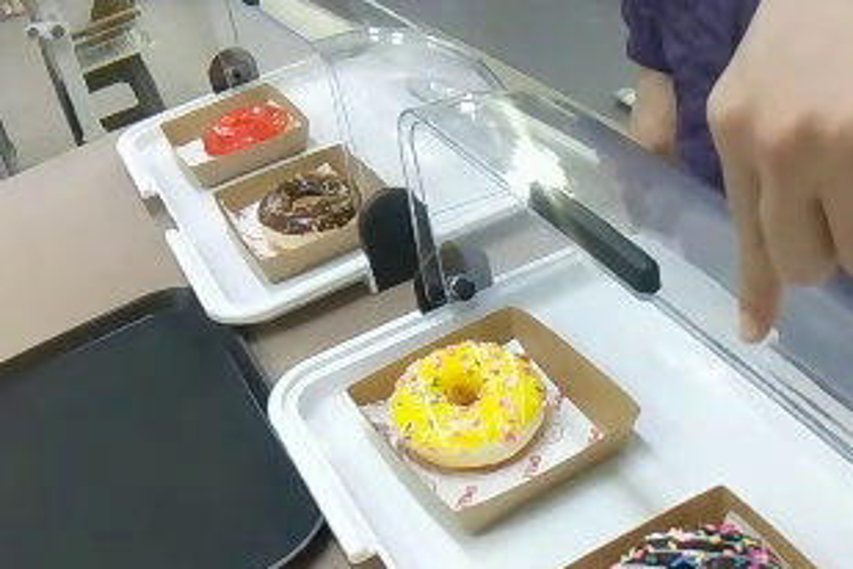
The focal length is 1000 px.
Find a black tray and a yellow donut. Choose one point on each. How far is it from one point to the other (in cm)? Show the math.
Black tray: pixel (114, 490), depth ~ 63.2 cm
Yellow donut: pixel (470, 401), depth ~ 60.9 cm
Offset in the image plane ~ 24.6 cm
Depth offset = 63.2 - 60.9 = 2.3 cm
Straight-line distance = sqrt(offset in the image plane**2 + depth offset**2) = sqrt(24.6**2 + 2.3**2) = 24.7 cm
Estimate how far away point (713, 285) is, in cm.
41.6
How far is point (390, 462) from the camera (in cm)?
59.9
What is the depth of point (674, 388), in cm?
61.6
